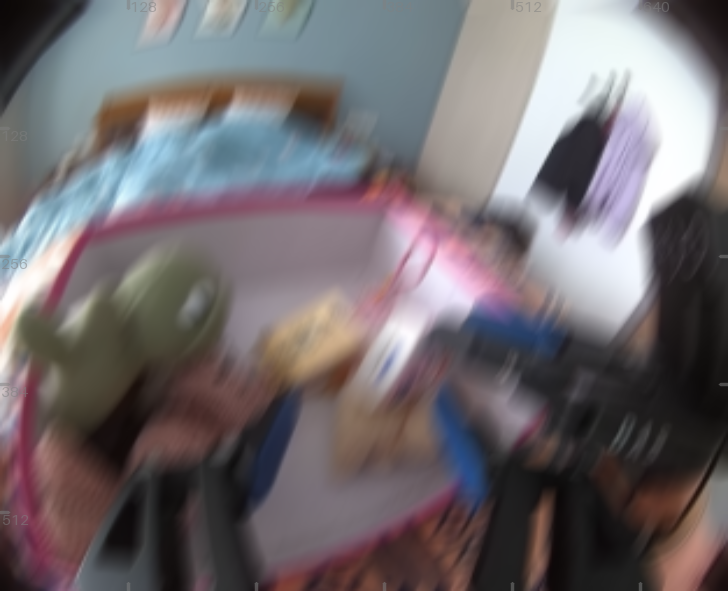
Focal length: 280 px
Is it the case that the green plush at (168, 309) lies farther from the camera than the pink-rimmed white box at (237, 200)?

No.

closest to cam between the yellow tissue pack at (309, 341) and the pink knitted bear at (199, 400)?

The pink knitted bear is closer.

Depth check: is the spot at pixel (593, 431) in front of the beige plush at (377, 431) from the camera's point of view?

Yes.

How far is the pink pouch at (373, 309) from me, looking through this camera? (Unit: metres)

Maybe 0.251 metres.

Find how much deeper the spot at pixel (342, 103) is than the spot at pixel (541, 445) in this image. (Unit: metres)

Estimated 1.368 metres.

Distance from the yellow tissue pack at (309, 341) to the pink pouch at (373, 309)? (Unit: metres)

~0.075 metres

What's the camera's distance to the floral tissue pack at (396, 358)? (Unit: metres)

The camera is 0.147 metres from the floral tissue pack at (396, 358).

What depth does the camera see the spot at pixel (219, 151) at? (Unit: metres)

The spot at pixel (219, 151) sits about 0.964 metres away.

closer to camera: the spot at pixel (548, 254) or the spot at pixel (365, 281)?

The spot at pixel (365, 281) is the nearer one.

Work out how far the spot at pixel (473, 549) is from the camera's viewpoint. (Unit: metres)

About 0.145 metres.

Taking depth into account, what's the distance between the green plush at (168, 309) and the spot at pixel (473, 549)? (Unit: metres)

Just about 0.246 metres.

